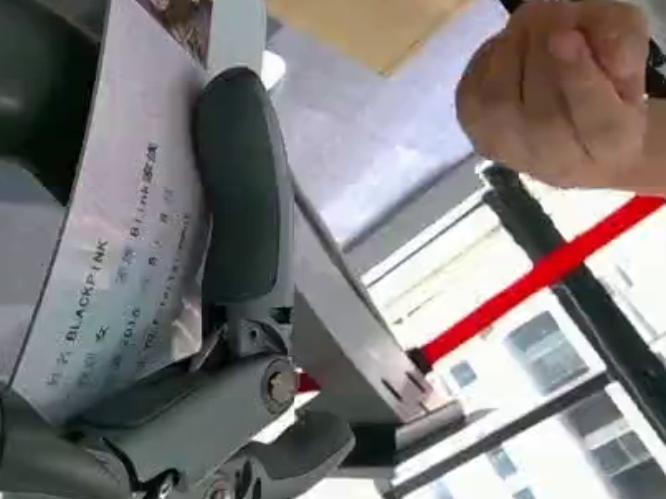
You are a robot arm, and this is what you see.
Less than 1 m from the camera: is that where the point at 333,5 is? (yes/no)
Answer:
Yes.
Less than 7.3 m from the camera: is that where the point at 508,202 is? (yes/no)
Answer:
Yes.
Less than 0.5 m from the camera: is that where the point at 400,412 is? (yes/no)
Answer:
No.
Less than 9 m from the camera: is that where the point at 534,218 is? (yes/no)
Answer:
Yes.
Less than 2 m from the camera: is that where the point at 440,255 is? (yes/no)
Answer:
No.
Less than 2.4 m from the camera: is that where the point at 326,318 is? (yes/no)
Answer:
Yes.
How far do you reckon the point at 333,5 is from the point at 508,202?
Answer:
3.24 m.
